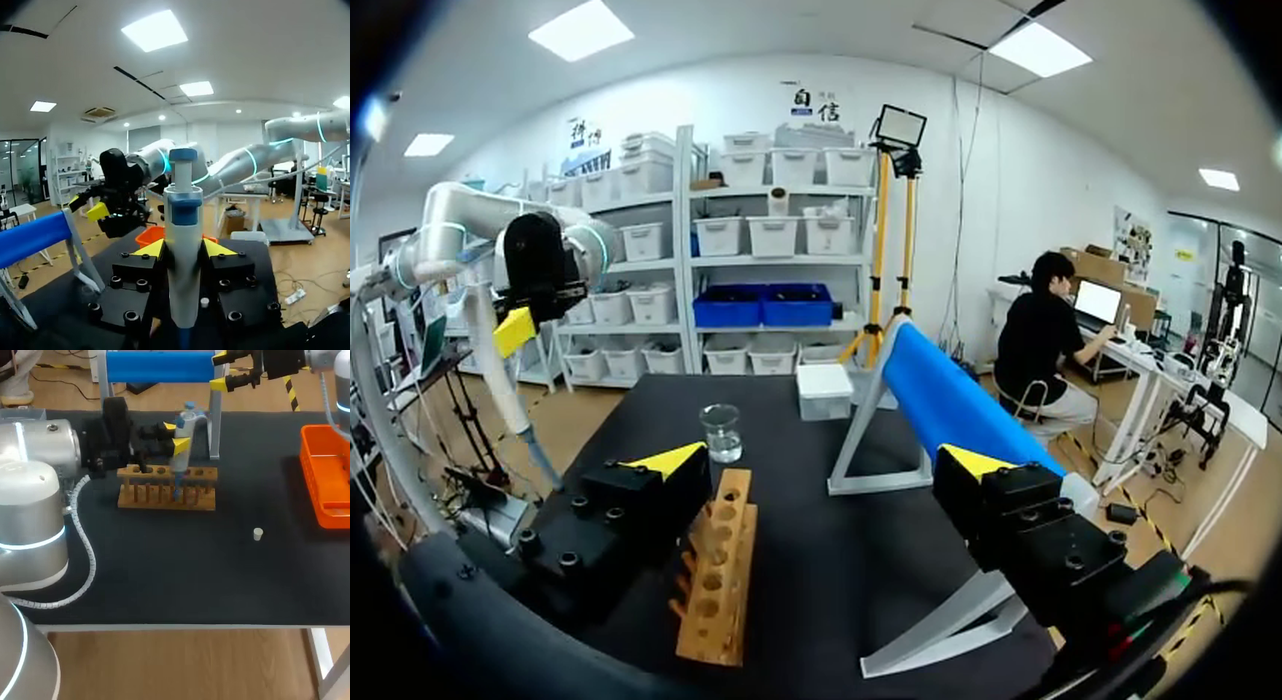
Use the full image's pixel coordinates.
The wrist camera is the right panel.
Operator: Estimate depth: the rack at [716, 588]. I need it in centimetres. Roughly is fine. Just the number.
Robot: 23
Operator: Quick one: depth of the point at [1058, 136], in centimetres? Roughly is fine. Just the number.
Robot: 196
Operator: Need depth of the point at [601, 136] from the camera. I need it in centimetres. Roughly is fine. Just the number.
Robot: 176
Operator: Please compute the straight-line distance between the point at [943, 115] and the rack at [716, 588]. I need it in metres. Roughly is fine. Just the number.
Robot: 2.94
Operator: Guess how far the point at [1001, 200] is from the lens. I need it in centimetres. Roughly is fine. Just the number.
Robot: 222
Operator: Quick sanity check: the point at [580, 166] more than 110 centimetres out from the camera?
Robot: Yes.
